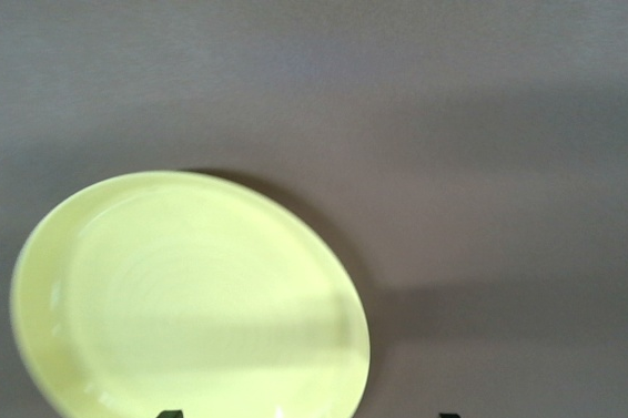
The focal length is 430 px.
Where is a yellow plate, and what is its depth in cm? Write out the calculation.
Pixel: (191, 322)
Edge pixels: (15, 267), (367, 381)
Size in pixels = √((367 - 15)² + (381 - 267)²) = 370 px
True size ≈ 18.5 cm
Distance = focal length × true size / size in pixels = 430 × 18.5 / 370 = 21.5 cm
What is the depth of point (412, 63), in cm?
18.1
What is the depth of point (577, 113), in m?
0.186
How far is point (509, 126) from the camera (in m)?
0.189
